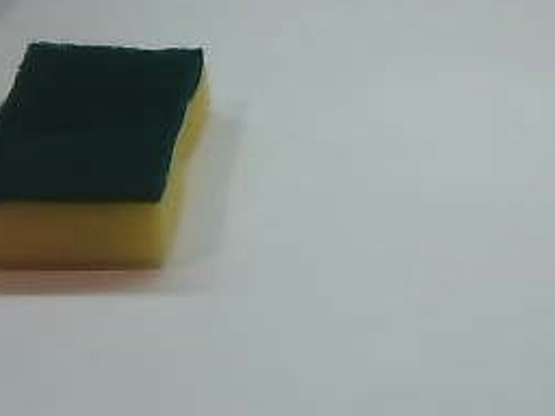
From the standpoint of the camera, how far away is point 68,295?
339 mm

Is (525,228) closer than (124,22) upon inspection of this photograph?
Yes

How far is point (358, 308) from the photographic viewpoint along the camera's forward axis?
1.067 ft

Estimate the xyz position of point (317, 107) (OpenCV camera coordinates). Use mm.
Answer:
(17, -43, 426)

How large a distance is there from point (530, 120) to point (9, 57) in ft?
0.778

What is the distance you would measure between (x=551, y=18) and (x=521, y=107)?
9.2cm

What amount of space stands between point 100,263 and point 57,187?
0.029 m

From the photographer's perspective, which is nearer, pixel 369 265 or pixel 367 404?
pixel 367 404

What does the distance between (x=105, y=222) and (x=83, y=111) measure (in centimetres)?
6.0

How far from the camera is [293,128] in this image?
412mm

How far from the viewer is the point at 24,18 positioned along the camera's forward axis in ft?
1.640

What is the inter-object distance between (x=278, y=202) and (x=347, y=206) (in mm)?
26

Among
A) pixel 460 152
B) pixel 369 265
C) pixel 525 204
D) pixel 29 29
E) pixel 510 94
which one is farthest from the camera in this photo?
pixel 29 29

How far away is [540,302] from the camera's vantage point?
32.3cm

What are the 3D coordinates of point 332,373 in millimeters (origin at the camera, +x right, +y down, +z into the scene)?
(17, 49, 305)

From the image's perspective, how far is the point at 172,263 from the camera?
349 millimetres

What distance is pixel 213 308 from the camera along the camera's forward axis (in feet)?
1.083

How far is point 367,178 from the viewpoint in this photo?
0.382m

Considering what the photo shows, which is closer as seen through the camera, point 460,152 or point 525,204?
point 525,204

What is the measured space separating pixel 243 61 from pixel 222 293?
0.156 meters

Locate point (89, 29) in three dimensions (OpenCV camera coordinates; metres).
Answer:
(-0.090, -0.087, 0.490)

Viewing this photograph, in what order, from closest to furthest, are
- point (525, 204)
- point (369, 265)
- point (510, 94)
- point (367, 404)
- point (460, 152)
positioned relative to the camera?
1. point (367, 404)
2. point (369, 265)
3. point (525, 204)
4. point (460, 152)
5. point (510, 94)

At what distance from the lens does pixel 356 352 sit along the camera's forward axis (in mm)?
311
